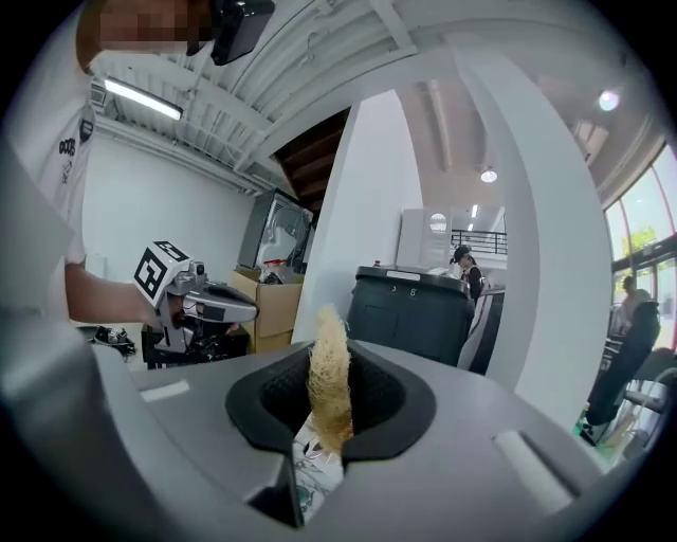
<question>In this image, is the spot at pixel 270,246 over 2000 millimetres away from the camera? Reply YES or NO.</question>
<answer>NO</answer>
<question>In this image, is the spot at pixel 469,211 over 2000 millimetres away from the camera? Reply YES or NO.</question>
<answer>YES</answer>
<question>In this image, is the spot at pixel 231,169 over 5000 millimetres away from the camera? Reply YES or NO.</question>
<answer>NO</answer>
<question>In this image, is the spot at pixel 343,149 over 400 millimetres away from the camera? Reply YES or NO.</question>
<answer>YES</answer>
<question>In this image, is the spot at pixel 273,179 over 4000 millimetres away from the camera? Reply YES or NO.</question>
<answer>NO</answer>
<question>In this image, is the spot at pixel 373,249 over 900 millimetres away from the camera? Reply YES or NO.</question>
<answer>YES</answer>
